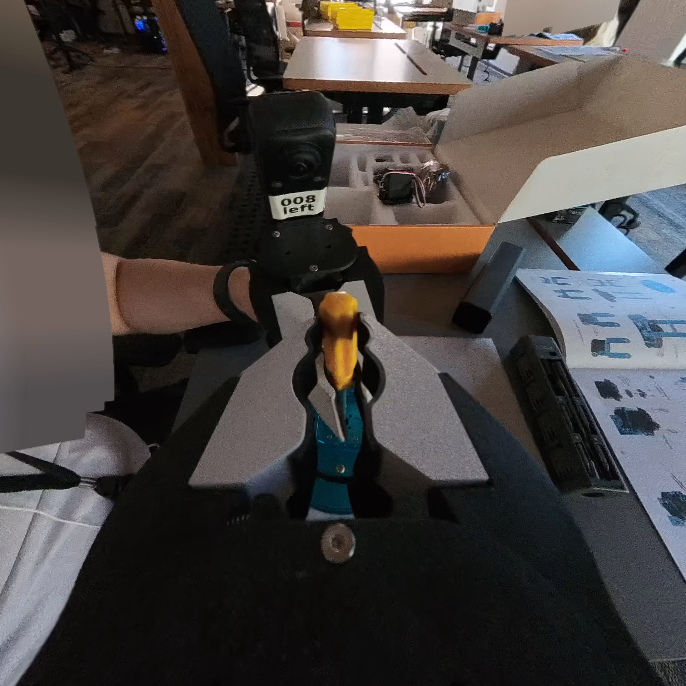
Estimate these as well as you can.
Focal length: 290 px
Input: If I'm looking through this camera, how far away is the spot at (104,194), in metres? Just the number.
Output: 2.039
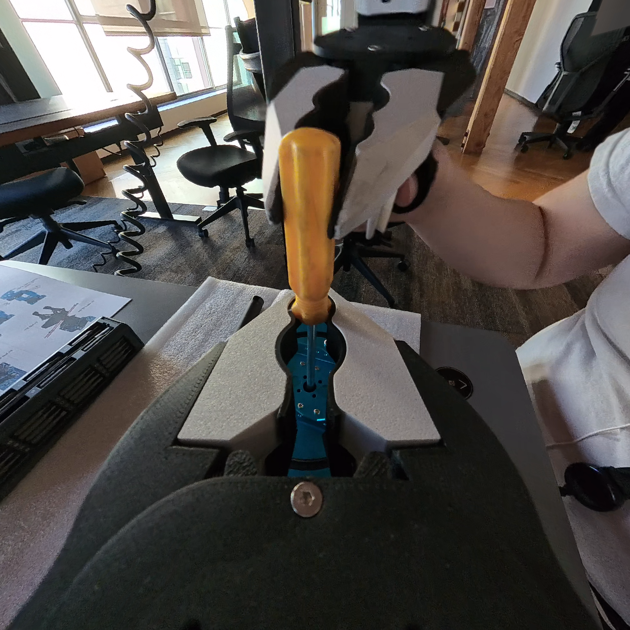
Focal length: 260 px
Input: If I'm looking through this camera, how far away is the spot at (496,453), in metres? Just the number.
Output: 0.061
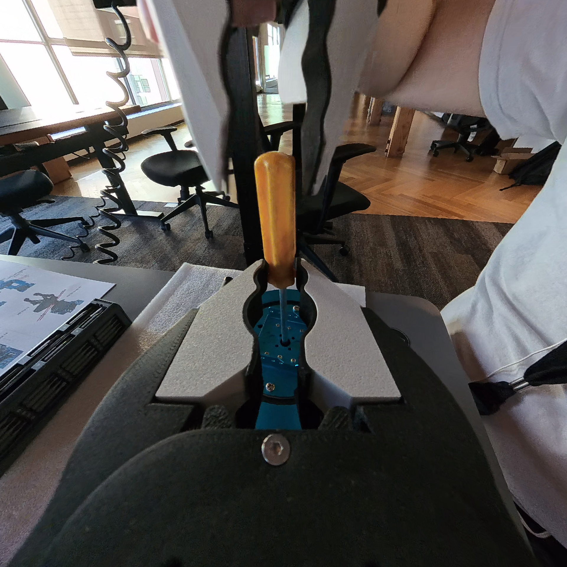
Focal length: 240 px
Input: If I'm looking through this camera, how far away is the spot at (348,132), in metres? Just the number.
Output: 4.181
